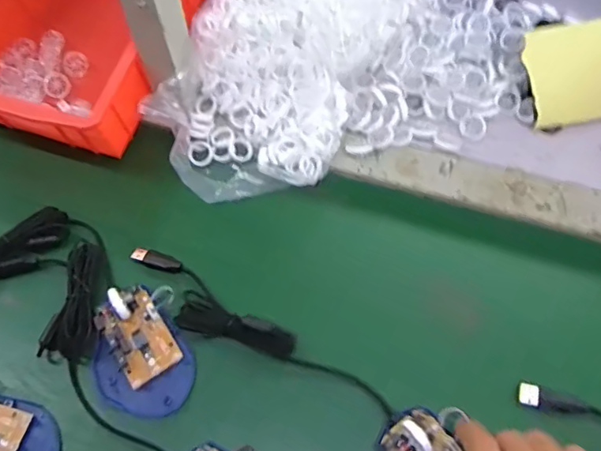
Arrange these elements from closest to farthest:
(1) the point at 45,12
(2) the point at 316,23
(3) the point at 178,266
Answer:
(3) the point at 178,266, (2) the point at 316,23, (1) the point at 45,12

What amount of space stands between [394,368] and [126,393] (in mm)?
223

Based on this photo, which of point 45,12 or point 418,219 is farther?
point 45,12

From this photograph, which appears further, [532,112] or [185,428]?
[532,112]

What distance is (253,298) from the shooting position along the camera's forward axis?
0.514 metres

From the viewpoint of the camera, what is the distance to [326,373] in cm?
42.8

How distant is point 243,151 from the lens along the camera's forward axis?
0.537m

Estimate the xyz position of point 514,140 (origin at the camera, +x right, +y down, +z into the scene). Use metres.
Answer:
(0.216, -0.087, 0.537)

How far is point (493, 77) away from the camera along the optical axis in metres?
0.556

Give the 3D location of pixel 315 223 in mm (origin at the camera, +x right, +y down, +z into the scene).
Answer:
(14, -4, 507)

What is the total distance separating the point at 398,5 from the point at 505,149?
18.4cm

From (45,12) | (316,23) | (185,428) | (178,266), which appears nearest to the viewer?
(185,428)

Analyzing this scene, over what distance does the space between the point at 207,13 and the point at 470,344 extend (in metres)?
0.408

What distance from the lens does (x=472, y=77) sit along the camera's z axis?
1.841 ft

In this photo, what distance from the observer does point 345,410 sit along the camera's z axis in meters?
0.416

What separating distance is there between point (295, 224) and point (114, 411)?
22.2 centimetres

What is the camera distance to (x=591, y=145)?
53.6cm

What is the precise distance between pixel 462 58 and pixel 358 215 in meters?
0.230

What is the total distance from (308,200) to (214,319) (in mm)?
144

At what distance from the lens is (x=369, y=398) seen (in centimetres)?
41.7

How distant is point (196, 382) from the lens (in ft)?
1.406

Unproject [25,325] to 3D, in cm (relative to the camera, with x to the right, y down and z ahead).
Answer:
(-23.6, 8.4, 45.1)

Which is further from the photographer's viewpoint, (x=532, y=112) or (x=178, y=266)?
(x=532, y=112)
